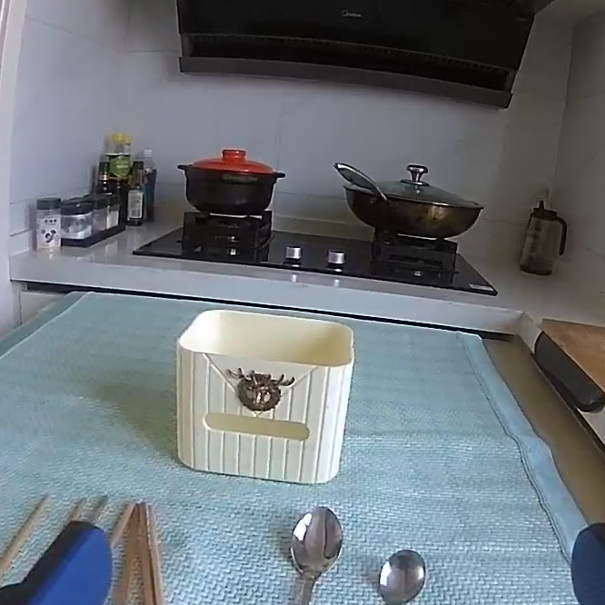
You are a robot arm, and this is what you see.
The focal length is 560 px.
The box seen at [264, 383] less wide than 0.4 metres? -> Yes.
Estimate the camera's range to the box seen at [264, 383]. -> Close to 19.1 inches.
